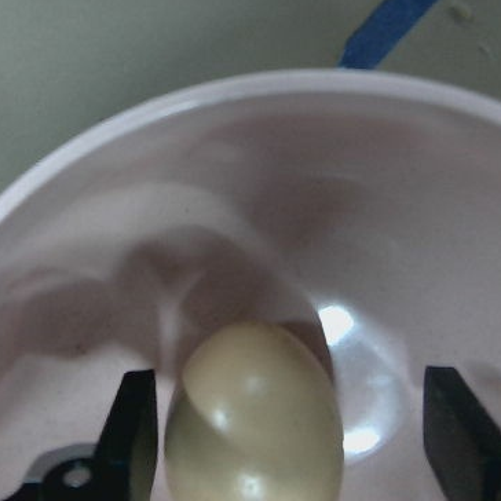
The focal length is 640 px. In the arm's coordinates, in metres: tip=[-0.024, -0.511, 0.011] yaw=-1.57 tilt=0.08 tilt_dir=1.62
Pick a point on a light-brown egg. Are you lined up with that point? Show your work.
Light-brown egg: pixel (251, 425)
Going straight down, the gripper lands at: (287, 401)
Gap right in the picture ≈ -0.007 m
Gap up in the picture ≈ 0.006 m, after correcting for the viewing angle (in raw pixels, the point is below the landing spot)
Picture right, in the arm's axes = (cos(yaw), sin(yaw)) = (cos(-1.57), sin(-1.57)) = (0.001, -1.000)
Picture up, in the arm's axes = (-sin(yaw), cos(yaw)) = (1.000, 0.001)
Move = gap right * picture right + gap up * picture up = -0.007 * (0.001, -1.000) + 0.006 * (1.000, 0.001) = (0.006, 0.007) m
Target = tip + move = (-0.024, -0.511) + (0.006, 0.007) = (-0.018, -0.504) m
Length of the move = sqrt(0.006^2 + 0.007^2) = 0.009 m
Lined up (within 0.02 m)? 0.009 < 0.02, so yes
